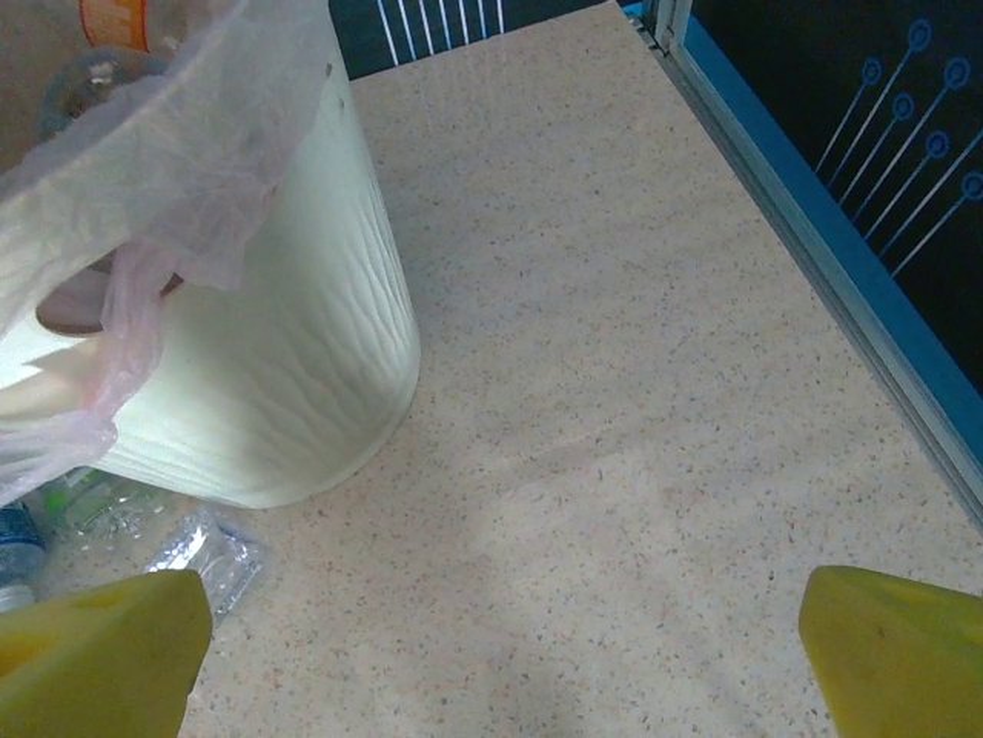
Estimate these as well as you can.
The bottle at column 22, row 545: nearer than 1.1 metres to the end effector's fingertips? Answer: yes
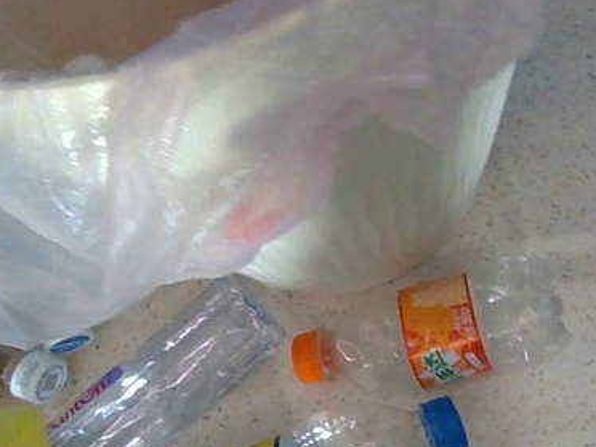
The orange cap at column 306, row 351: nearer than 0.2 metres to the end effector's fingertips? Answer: no
